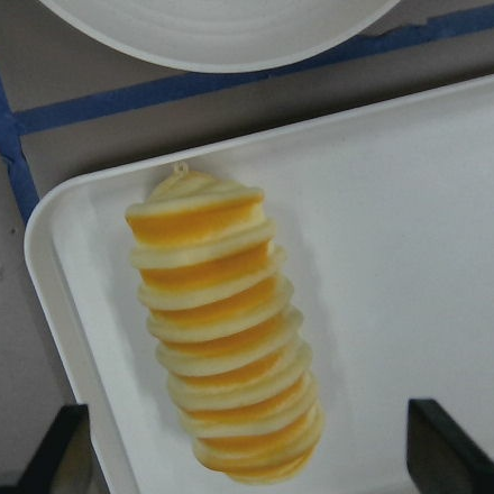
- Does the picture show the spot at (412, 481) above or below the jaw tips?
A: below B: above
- A
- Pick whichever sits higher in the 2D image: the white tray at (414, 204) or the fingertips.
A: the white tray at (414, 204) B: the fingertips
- A
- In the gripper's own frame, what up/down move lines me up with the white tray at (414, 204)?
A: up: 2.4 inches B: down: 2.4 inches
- A
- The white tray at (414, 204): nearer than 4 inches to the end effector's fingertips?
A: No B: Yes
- A
